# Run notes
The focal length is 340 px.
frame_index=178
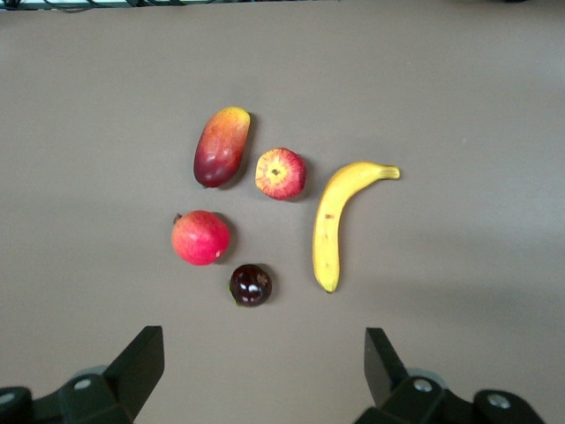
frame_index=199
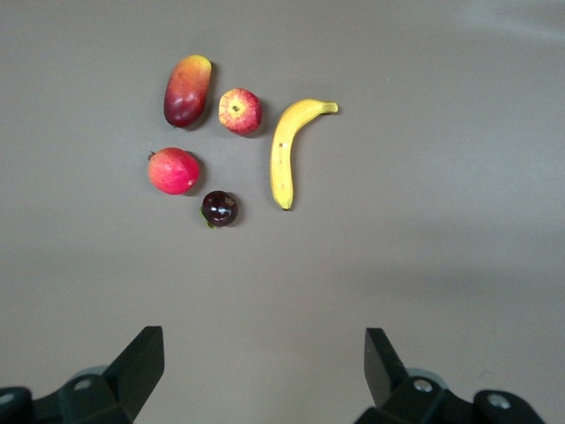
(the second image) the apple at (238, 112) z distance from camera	525 millimeters
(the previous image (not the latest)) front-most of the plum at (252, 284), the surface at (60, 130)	the plum at (252, 284)
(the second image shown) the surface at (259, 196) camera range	598 millimeters
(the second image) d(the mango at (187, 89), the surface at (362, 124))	289 millimeters
